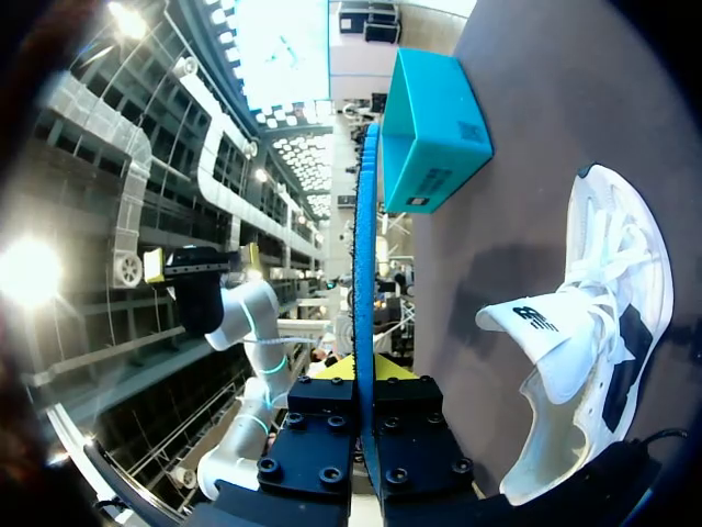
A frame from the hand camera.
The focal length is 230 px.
Question: Quick one: the surface at (495, 385) or the surface at (308, 305), which is farther out from the camera?
1. the surface at (308, 305)
2. the surface at (495, 385)
Answer: 1

Question: From the camera, how far is the surface at (507, 342)?
1. 0.30 metres
2. 0.21 metres
Answer: 1

Question: In the actual world, the surface at (521, 311) is how far from the surface at (293, 161)?
1. 4.16 metres
2. 8.42 metres
Answer: 2

Question: The surface at (521, 311) — depth?
1. 0.83 metres
2. 0.40 metres
3. 0.19 metres
4. 0.09 metres
Answer: 4

Question: Give me the direct distance from the surface at (400, 331) to the surface at (294, 164).
1. 6.85 metres
2. 11.91 metres
3. 3.94 metres
4. 2.26 metres
Answer: 1

